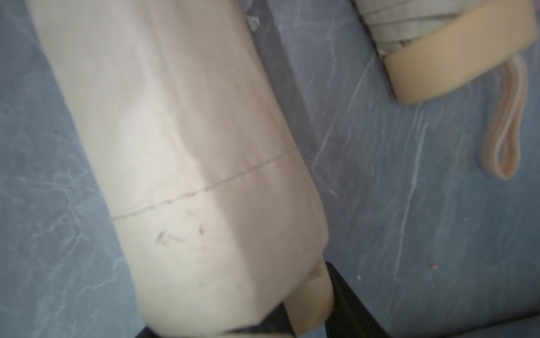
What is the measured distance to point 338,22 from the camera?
94 mm

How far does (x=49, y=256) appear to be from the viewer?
0.301 ft

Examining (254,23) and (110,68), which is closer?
(110,68)

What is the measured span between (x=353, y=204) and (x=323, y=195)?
0.02 m

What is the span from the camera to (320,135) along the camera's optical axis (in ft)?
0.32

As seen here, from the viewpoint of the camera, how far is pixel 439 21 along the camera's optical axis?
0.07 m

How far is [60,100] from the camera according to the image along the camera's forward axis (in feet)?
0.28

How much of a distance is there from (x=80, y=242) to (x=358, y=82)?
15.8 cm

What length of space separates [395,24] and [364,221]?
0.285 feet

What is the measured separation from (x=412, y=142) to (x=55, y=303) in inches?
7.88

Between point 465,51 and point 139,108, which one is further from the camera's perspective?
point 465,51

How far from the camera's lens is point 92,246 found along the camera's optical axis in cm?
9.3

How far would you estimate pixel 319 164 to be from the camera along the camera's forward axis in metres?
0.10

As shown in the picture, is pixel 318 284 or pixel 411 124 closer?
pixel 318 284

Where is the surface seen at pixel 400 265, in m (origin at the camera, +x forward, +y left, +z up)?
(0.109, -0.078, -0.053)

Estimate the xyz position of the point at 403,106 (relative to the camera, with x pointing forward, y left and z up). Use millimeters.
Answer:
(101, -74, 30)

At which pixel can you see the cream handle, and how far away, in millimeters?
(312, 301), 66 millimeters

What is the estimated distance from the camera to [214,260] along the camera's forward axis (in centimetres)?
5.3
